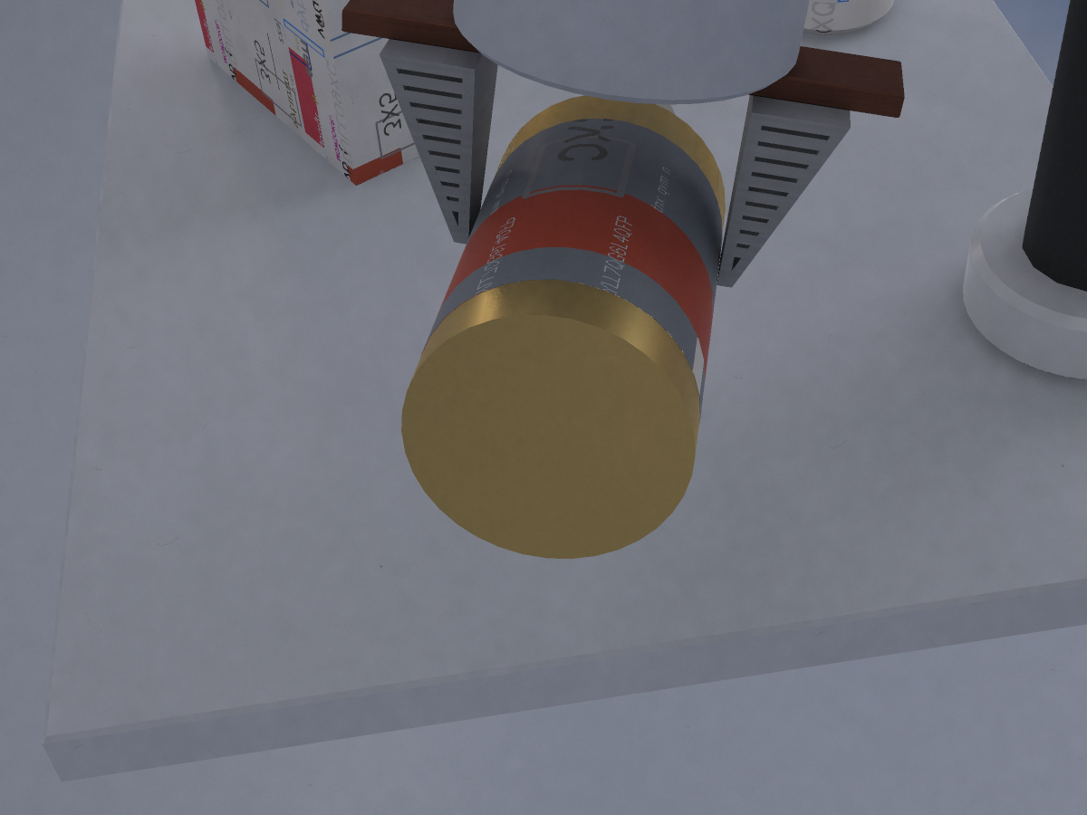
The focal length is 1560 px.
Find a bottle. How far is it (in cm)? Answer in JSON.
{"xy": [574, 335], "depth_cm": 32.4}
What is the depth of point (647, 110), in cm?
41.3
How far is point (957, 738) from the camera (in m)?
1.538
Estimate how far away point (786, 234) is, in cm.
77.2
